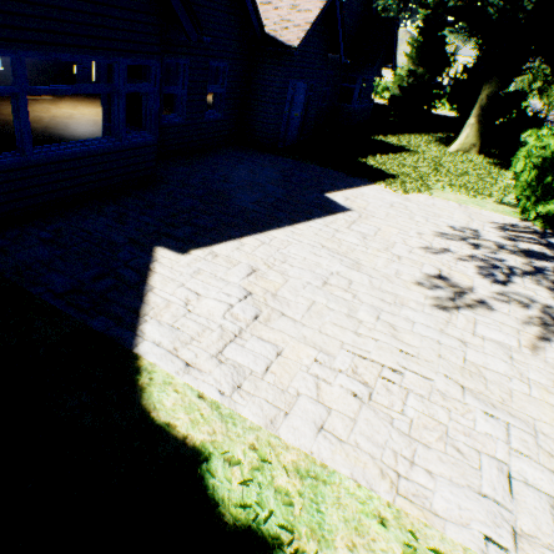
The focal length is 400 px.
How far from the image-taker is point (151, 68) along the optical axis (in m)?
7.77

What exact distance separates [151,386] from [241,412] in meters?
0.91

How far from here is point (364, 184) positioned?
11.9 m

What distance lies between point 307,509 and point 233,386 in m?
1.31

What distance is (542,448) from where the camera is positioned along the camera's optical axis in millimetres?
4252

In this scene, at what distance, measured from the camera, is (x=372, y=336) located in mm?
5319

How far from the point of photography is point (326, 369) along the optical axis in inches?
181

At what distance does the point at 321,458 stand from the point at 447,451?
124 cm

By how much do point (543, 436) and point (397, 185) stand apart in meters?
9.03

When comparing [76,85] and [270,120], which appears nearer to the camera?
[270,120]

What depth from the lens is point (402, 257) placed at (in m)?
7.68

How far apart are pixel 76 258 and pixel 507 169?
17700mm

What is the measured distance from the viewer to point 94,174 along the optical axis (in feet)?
23.9

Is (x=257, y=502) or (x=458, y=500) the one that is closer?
(x=257, y=502)

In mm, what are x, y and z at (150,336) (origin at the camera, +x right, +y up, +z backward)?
(-1464, -675, -4459)

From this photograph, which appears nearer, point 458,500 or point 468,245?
point 458,500

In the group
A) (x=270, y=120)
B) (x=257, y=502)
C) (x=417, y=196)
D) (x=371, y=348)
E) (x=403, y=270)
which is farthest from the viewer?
(x=270, y=120)

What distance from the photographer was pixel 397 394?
448cm

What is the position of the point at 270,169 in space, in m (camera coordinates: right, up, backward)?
(-0.26, 3.18, -11.65)

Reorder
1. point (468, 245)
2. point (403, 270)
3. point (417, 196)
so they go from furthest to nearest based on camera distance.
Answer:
point (417, 196) → point (468, 245) → point (403, 270)

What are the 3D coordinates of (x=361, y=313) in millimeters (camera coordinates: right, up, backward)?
(1128, -502, -5733)

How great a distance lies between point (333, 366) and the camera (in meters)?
4.66

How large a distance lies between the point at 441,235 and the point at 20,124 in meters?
8.37
